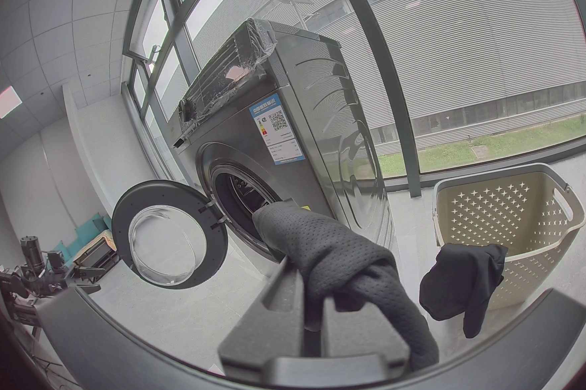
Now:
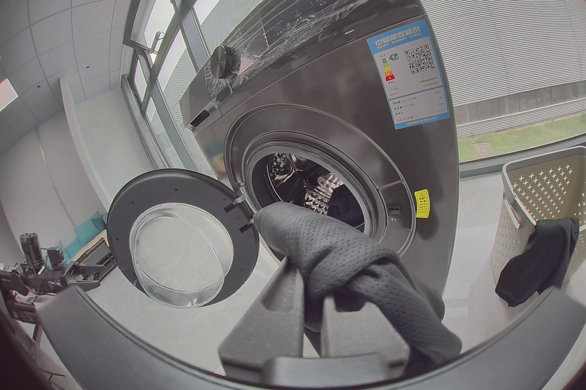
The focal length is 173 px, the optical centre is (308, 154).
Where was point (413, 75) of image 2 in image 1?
[276, 131]
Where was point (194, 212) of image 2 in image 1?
[177, 213]
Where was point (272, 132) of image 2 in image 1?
[220, 158]
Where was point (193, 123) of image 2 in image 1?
[175, 145]
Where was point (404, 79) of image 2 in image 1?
[272, 133]
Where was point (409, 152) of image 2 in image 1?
[288, 180]
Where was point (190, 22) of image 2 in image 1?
[182, 39]
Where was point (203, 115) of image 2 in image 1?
[180, 142]
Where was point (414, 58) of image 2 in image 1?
[274, 120]
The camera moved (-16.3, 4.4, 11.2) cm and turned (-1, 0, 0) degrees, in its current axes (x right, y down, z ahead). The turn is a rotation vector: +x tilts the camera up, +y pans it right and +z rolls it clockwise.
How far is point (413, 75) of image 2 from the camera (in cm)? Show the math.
Match in image 1: (276, 131)
Lens distortion: too large to triangulate
Depth ≈ 15.8 cm
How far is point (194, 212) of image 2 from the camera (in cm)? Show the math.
Match in image 1: (177, 213)
Lens distortion: too large to triangulate
Depth ≈ 38.7 cm
